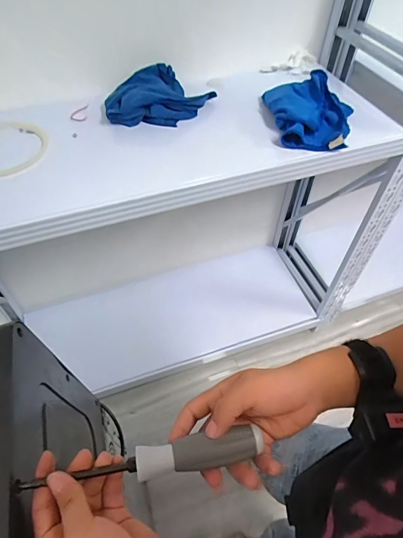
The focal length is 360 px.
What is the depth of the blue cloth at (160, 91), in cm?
82.8
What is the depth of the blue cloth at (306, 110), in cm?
79.4
